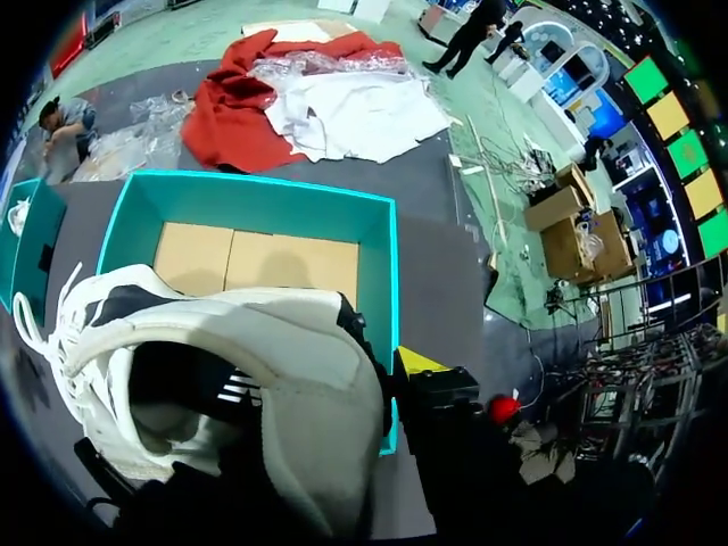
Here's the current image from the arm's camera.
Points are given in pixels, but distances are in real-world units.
The spot at x=440, y=223 and the spot at x=218, y=112 sit about 1.59 meters from each other.
Of the spot at x=547, y=224 and the spot at x=357, y=289, the one in front from the camera's view is the spot at x=357, y=289.
In this photo, of the spot at x=218, y=112 and the spot at x=440, y=223, the one closer to the camera is the spot at x=440, y=223.
Looking through the camera, the spot at x=536, y=162 is about 2.40 meters away.
